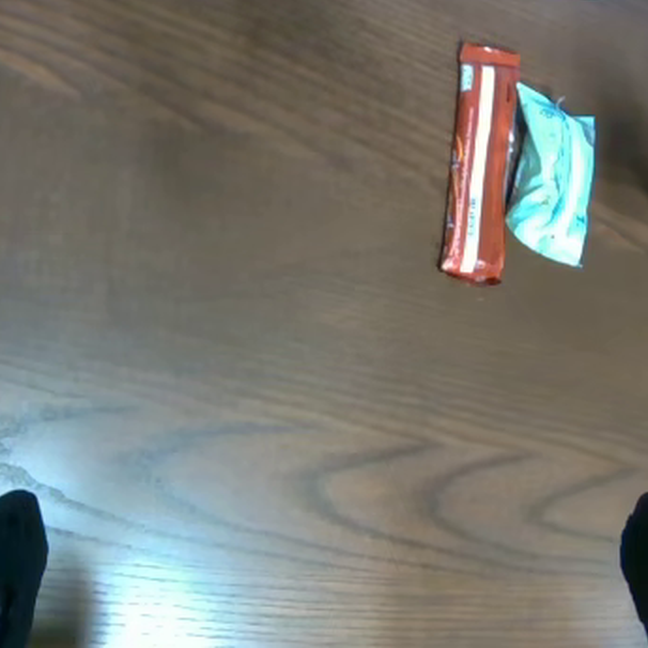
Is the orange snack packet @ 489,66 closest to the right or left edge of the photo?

right

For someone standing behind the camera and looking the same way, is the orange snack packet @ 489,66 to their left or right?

right

